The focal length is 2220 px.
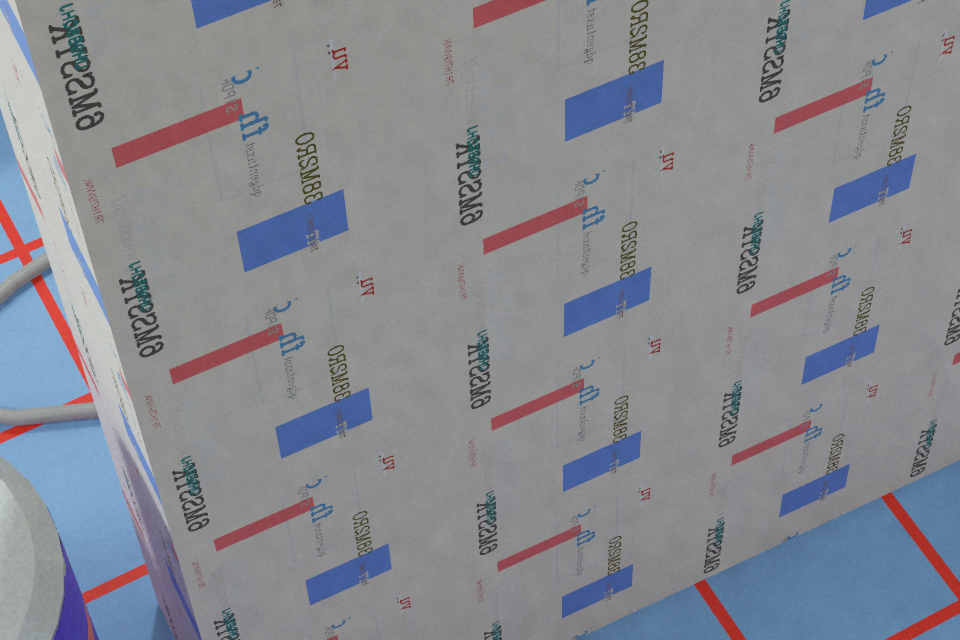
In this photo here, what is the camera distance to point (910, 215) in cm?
40.8

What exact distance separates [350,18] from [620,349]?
4.65 inches

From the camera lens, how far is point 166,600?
459 mm

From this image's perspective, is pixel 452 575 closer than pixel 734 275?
No

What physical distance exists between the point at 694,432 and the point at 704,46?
116 mm

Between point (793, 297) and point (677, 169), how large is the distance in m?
0.061

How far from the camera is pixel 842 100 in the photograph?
14.46 inches

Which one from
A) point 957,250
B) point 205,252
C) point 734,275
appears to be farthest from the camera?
point 957,250

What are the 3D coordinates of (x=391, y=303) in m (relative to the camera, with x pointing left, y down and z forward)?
(0.014, -0.003, 0.351)

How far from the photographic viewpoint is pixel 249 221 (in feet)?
1.045

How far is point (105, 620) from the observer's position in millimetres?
490

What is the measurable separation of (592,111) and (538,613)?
0.517 feet

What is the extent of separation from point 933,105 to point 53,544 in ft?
0.546

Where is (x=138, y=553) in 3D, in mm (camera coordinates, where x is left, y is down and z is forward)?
(77, 53, 499)

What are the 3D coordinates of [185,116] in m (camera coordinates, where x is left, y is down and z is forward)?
(0.039, -0.027, 0.295)

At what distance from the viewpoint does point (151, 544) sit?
43.2cm

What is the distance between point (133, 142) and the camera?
0.294 m

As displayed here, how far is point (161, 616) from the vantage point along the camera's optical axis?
49.0 cm

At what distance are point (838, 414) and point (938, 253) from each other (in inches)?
1.91

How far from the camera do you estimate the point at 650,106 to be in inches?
13.50

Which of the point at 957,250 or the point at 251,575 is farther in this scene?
the point at 957,250

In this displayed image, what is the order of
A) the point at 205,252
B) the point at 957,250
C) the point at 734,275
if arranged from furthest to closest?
the point at 957,250, the point at 734,275, the point at 205,252
